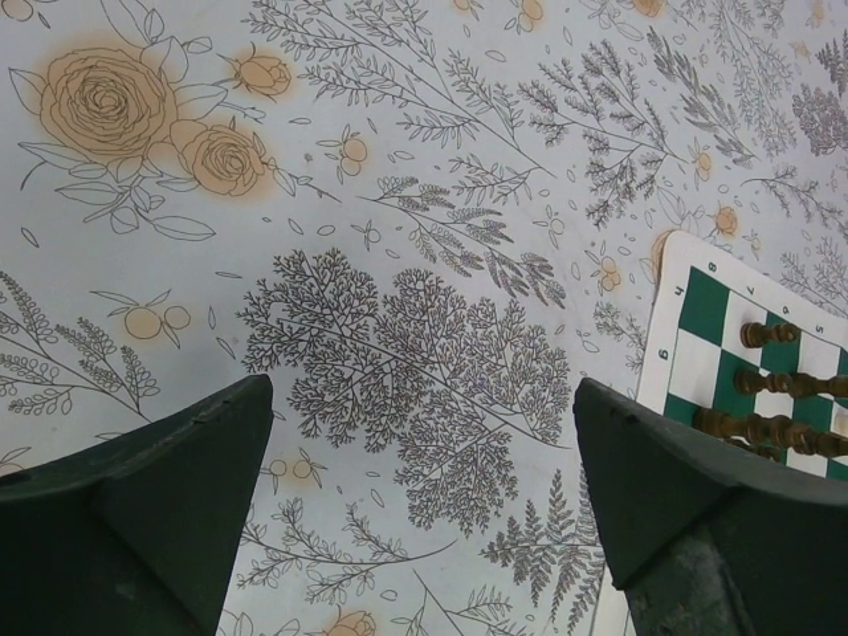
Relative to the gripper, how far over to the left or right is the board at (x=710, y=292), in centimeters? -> For the board at (x=710, y=292): 16.7 cm right.
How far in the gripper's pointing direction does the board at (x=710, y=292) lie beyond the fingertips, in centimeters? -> That'd be 12.6 cm.
